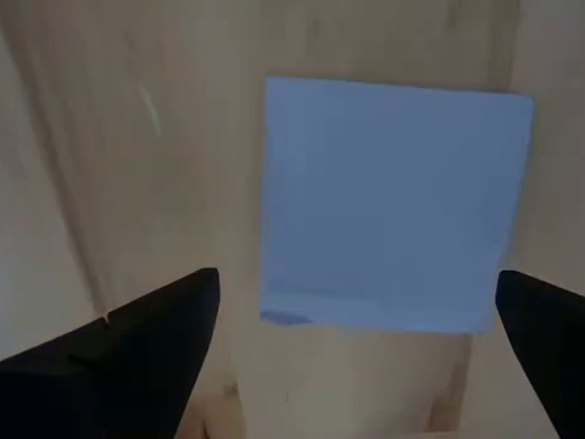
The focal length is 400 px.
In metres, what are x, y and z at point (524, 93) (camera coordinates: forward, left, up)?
(0.112, -0.070, 0.038)

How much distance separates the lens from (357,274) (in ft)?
0.447

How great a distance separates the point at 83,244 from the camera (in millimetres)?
133

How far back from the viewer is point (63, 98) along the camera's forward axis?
11.6 cm

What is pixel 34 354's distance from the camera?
0.212 ft

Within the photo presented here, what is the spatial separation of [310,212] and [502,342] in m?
0.095

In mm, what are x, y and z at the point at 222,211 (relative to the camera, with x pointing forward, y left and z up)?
(128, 22, 2)

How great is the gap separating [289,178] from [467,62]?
0.062m

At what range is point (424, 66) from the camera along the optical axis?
110 mm

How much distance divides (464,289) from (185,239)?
9.9cm

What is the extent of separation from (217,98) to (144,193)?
0.123 feet

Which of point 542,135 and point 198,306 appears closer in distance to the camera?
point 198,306

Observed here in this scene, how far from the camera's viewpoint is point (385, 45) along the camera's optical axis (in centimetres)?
10.8

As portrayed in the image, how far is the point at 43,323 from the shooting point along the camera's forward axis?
0.475ft

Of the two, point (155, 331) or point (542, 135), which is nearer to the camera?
point (155, 331)

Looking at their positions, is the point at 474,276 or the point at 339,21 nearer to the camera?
the point at 339,21

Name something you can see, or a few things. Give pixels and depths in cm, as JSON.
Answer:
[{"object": "pale blue square notepad", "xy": [393, 200], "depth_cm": 12.6}]

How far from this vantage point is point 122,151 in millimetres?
121
